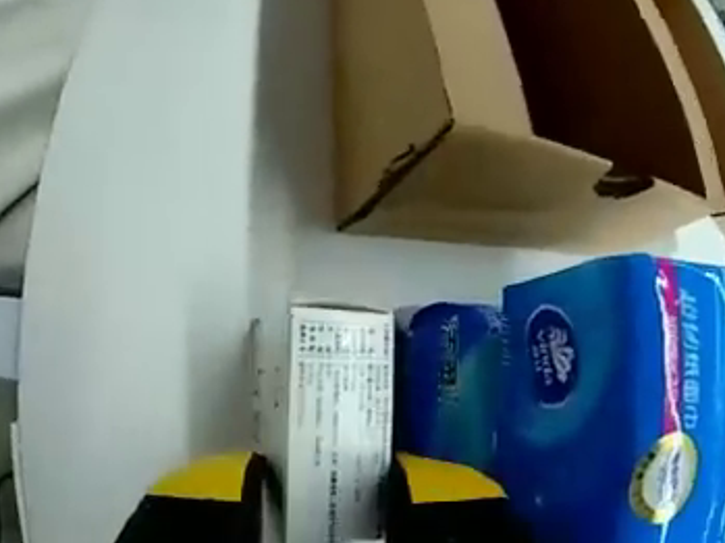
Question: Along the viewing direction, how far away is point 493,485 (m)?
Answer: Around 0.092 metres.

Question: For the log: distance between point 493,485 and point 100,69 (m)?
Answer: Around 0.216 metres.

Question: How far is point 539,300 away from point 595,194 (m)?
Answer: Around 0.064 metres.

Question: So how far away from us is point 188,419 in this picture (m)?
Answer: Around 0.146 metres.

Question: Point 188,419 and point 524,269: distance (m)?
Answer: Around 0.174 metres.

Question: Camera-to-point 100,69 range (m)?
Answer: Around 0.157 metres.

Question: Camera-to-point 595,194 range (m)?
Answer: Around 0.140 metres.

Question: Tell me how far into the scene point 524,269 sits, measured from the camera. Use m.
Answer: Around 0.218 metres.

